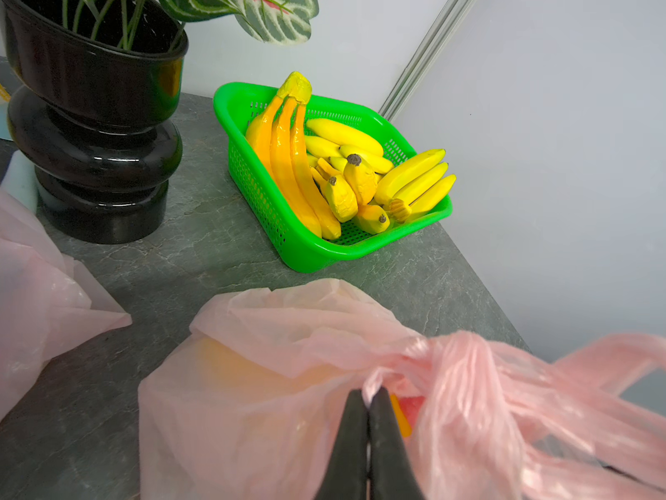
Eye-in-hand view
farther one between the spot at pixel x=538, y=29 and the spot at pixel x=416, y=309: The spot at pixel x=538, y=29.
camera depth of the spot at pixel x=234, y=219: 14.8 inches.
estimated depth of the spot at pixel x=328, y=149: 18.4 inches.
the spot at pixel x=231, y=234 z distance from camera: 14.2 inches.
